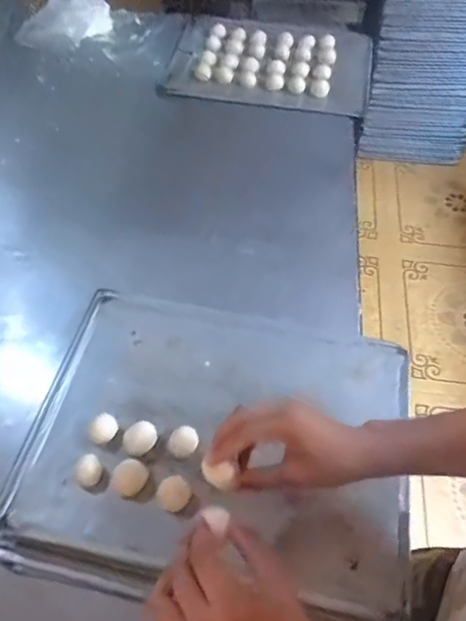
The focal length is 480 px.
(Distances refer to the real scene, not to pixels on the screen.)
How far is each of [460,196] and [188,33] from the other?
1.41 meters

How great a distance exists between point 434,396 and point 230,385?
1.13m

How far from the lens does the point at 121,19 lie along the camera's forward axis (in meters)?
1.29

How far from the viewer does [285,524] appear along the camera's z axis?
54.7 centimetres

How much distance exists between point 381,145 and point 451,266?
2.349ft

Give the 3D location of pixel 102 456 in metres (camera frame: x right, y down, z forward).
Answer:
(-0.158, 0.177, 0.584)

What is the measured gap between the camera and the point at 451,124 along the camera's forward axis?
2184 mm

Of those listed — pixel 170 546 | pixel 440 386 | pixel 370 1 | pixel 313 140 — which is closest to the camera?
pixel 170 546

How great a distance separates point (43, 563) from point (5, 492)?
0.09m

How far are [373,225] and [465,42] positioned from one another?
0.78 meters

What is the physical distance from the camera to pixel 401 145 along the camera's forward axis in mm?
2265

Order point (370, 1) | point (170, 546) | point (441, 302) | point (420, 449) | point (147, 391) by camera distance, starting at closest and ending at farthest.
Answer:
1. point (420, 449)
2. point (170, 546)
3. point (147, 391)
4. point (441, 302)
5. point (370, 1)

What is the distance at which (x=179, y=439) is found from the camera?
0.59 metres

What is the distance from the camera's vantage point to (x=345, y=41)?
3.719ft

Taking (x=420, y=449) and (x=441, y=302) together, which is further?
(x=441, y=302)

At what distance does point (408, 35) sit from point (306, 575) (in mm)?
2036

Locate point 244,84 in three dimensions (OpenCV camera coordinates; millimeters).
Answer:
(26, -509, 1087)

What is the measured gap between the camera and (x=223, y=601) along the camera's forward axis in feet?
1.17

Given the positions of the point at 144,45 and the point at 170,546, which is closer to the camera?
the point at 170,546

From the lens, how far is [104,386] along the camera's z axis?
64.4cm

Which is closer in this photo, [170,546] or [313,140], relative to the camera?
[170,546]

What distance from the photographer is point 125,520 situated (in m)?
0.55

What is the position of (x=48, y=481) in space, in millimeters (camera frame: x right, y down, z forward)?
(-218, 202, 570)
